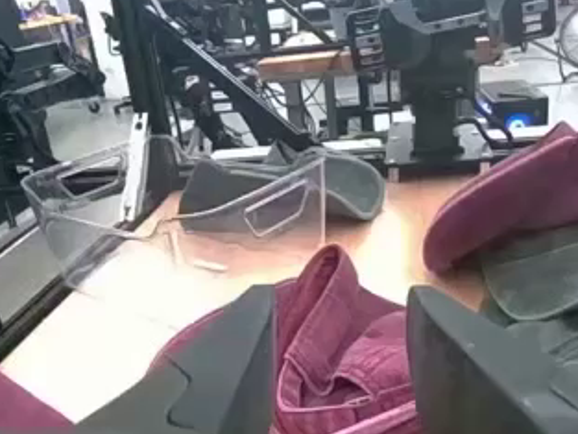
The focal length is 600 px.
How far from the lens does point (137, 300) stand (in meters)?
0.527

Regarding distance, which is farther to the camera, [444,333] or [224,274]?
[224,274]

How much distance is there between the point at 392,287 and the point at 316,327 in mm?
122

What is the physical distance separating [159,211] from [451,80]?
0.388 m

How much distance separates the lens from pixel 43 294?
558mm

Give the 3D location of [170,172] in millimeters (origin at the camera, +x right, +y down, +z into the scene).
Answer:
(-164, -61, 832)

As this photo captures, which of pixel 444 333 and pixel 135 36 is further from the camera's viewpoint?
pixel 135 36

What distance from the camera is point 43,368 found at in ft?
1.453

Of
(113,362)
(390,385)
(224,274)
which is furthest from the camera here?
(224,274)

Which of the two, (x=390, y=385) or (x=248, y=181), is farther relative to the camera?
(x=248, y=181)

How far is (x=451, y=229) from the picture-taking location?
47.1 centimetres

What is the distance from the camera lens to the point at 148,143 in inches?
31.24

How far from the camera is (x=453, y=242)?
1.571 feet

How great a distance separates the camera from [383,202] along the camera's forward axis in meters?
0.649

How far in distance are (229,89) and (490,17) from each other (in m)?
0.349

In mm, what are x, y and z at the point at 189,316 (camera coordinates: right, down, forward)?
(-81, 81, 487)

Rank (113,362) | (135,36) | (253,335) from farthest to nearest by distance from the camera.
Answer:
1. (135,36)
2. (113,362)
3. (253,335)

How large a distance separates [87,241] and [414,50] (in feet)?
1.245

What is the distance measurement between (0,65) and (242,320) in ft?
2.862

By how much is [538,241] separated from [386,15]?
0.249m

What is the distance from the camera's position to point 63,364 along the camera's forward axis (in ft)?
1.457

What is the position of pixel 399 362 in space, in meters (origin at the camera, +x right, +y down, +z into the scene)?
(0.064, 0.084, 0.346)

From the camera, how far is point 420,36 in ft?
1.830
